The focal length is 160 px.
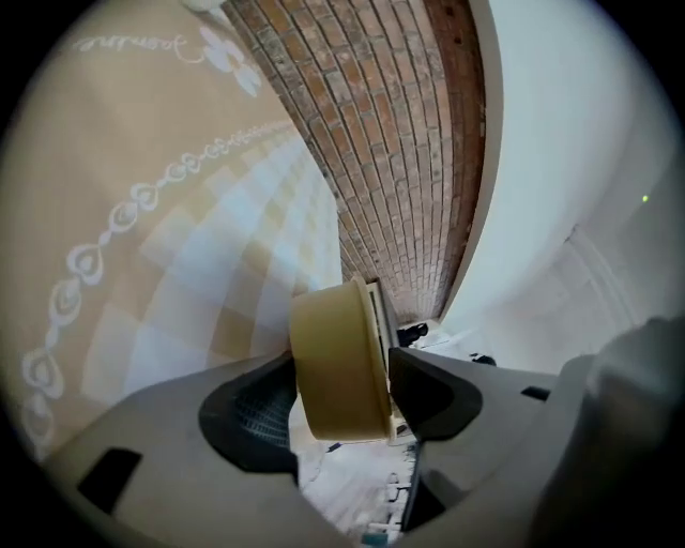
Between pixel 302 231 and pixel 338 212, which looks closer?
pixel 302 231

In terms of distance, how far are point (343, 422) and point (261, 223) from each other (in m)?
0.178

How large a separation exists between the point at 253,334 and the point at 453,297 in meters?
1.898

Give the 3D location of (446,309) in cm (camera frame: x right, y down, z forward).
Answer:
(135.3, 49.0, 190.3)

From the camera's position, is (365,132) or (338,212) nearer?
(365,132)

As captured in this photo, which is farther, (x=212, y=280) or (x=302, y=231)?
(x=302, y=231)

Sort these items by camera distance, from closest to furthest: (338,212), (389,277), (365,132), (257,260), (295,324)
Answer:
(295,324), (257,260), (365,132), (338,212), (389,277)

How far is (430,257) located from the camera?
3.716 ft

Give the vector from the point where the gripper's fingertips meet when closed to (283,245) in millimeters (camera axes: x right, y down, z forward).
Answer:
(-80, -85, 71)

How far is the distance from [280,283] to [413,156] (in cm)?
72.9

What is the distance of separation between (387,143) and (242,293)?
702 mm

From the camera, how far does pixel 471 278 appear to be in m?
1.190

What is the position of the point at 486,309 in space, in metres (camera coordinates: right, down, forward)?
(2.309, 0.603, 2.100)

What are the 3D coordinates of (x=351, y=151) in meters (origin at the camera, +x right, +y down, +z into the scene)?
(0.027, -0.470, 0.538)

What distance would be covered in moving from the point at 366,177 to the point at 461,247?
0.930 m

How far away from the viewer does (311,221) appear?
285mm

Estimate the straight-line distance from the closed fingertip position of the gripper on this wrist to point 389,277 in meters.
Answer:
1.259

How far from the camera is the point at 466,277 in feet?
3.814

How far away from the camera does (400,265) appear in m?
1.190

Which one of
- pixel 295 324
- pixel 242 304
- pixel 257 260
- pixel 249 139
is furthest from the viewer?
pixel 249 139

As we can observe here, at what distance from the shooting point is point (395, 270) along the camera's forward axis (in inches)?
48.61

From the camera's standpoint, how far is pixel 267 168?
185 mm

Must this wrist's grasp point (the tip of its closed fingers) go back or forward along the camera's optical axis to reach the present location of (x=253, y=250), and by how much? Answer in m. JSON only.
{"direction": "forward", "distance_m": 0.024}

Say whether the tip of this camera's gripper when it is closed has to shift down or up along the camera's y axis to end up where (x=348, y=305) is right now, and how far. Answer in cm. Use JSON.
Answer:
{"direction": "up", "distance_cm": 3.6}

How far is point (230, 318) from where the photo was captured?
9.6 centimetres

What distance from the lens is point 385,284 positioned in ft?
4.570

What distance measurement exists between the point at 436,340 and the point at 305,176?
3.815 metres
